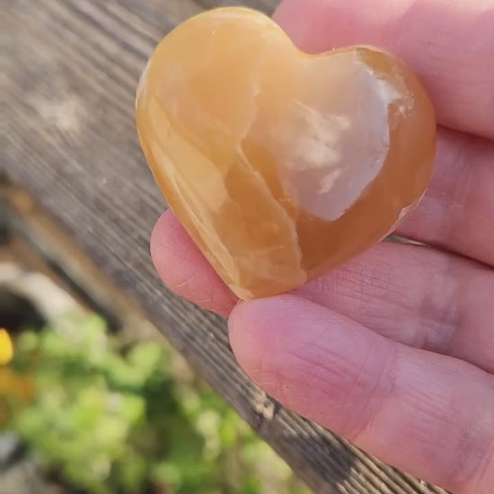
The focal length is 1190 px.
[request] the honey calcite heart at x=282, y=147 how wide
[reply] 0.047 meters
